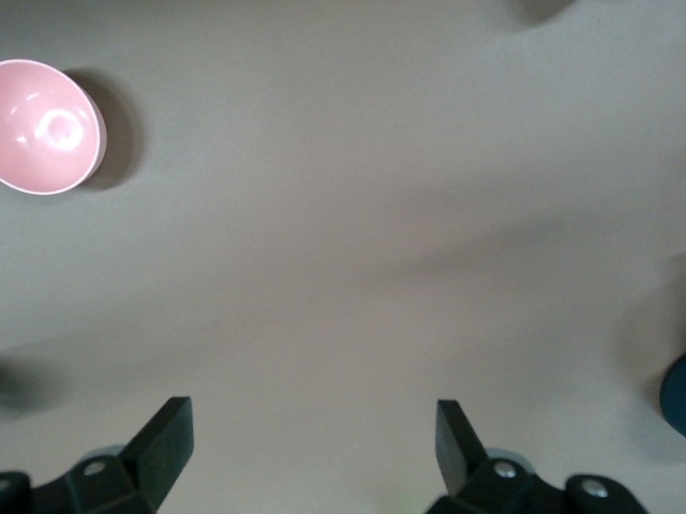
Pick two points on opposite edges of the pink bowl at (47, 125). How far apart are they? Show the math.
Actual size ≈ 13.4 cm
Edges: (53, 67), (53, 193)
Size in the image = 193 - 67 = 126 px
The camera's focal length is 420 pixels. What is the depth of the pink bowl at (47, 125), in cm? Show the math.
Depth = focal length · actual size / size in the image = 420 · 13.4 / 126 = 44.7 cm
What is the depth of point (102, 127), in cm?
45.0
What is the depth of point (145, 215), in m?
0.513
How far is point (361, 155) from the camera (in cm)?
50.9
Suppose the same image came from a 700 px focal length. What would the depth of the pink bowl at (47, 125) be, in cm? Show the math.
Depth = focal length · actual size / size in the image = 700 · 13.4 / 126 = 74.4 cm
